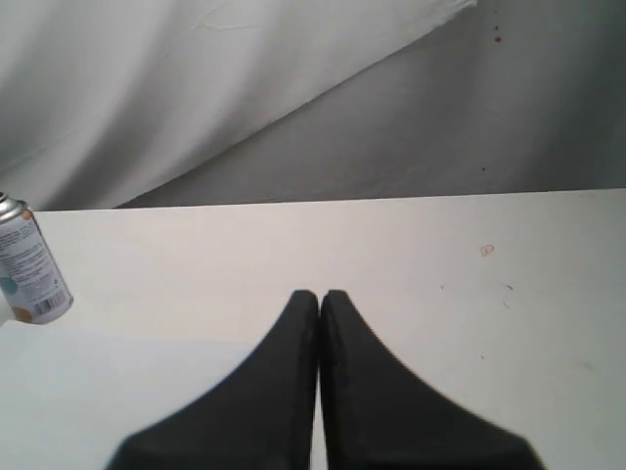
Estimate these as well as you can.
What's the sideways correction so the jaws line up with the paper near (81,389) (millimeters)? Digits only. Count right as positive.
-207
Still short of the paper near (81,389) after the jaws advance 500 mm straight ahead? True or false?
False
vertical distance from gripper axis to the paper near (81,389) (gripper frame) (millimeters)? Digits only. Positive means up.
-227
